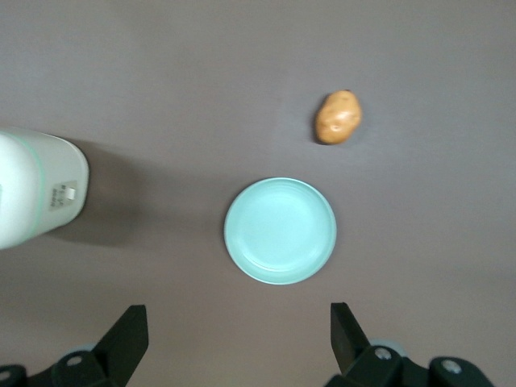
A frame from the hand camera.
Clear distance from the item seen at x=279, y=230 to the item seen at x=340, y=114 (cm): 7.7
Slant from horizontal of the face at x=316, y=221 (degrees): 11
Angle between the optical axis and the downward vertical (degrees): 8
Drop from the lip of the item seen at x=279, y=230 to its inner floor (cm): 1.3
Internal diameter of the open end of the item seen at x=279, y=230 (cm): 18.7
